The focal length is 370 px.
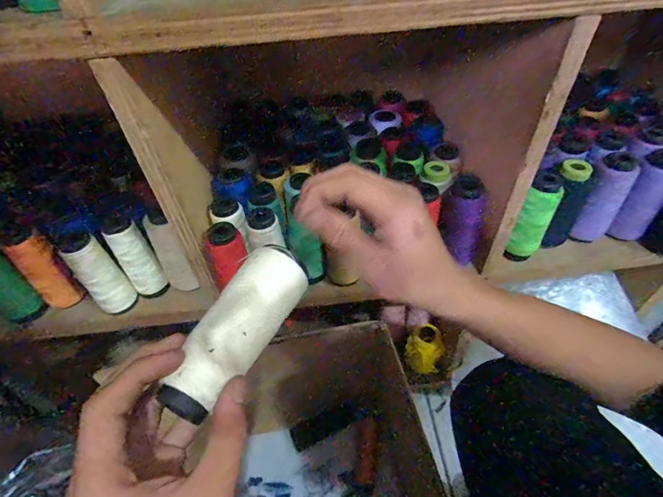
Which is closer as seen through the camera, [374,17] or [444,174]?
[374,17]

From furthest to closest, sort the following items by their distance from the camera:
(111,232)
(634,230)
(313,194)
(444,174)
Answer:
(634,230)
(444,174)
(111,232)
(313,194)

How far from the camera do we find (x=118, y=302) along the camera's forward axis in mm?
437

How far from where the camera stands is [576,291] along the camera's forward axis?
545mm

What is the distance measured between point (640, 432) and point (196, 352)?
36.5cm

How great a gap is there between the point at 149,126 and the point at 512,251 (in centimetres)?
42.5

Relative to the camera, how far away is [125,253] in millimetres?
413

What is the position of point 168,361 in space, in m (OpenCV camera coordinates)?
(-0.087, 0.061, 0.197)

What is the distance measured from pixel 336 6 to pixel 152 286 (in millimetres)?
370

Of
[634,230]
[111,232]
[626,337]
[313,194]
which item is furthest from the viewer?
[634,230]

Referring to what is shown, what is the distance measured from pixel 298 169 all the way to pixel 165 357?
12.56 inches

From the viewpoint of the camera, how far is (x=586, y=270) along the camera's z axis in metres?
0.53

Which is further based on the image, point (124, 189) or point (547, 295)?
point (547, 295)

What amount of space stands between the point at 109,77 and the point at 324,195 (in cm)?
17.6

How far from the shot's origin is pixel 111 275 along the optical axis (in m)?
0.42

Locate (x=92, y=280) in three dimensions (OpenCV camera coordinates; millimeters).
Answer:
(-264, 35, 406)

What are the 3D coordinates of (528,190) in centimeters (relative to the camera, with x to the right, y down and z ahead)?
(20.7, -6.1, 38.7)

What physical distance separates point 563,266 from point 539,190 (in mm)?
178

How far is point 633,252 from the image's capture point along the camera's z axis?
1.662ft

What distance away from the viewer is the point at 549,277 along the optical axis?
533mm

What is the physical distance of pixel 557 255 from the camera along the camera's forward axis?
0.50 metres

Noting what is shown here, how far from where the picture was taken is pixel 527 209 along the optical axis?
41.7 cm

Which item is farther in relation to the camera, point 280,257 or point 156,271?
point 156,271
